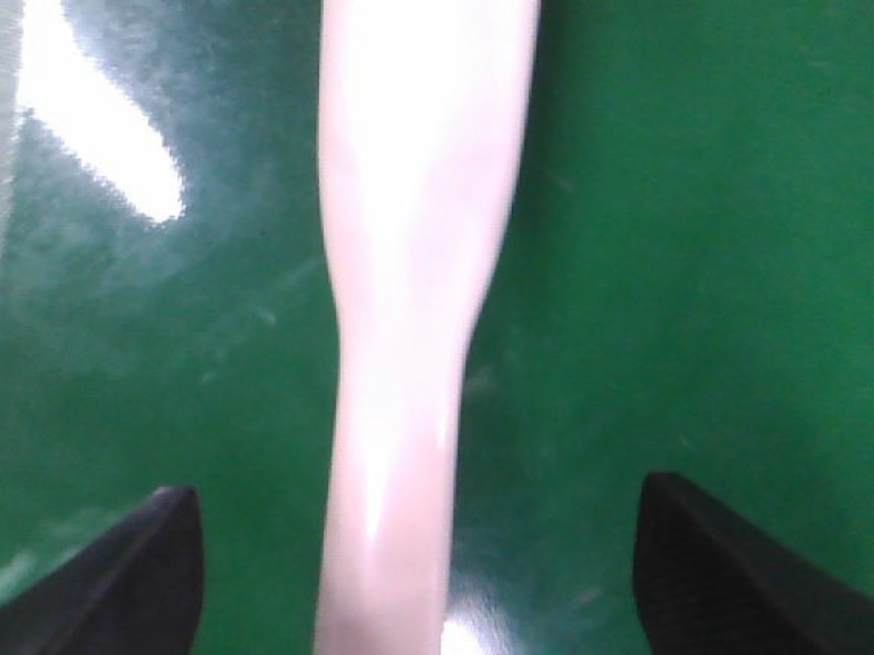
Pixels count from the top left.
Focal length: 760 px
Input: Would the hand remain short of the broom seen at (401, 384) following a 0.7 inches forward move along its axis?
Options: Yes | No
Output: Yes
